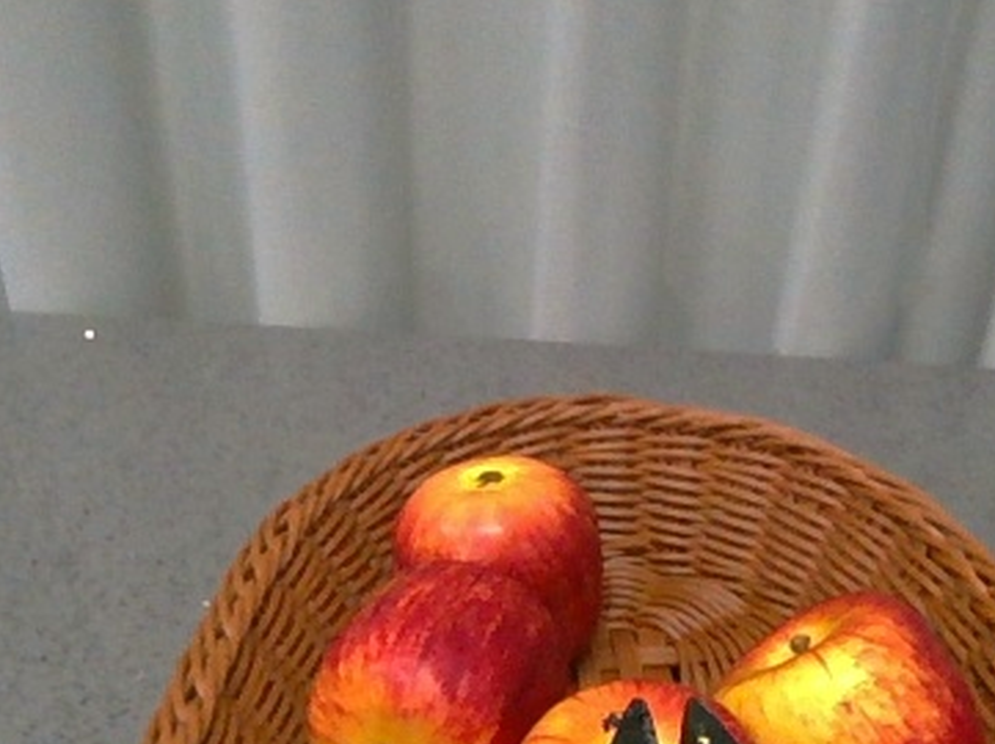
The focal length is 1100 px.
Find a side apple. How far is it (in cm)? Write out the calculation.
Position in the image: (519, 513)
Endpoints: (418, 486), (602, 582)
Size in pixels = sqrt((602 - 418)^2 + (582 - 486)^2) = 208 px
True size: about 6.6 cm
Depth = focal length * true size / size in pixels = 1100 * 6.6 / 208 = 34.9 cm
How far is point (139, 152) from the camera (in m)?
0.62
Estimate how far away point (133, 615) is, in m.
0.41
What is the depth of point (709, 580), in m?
0.42
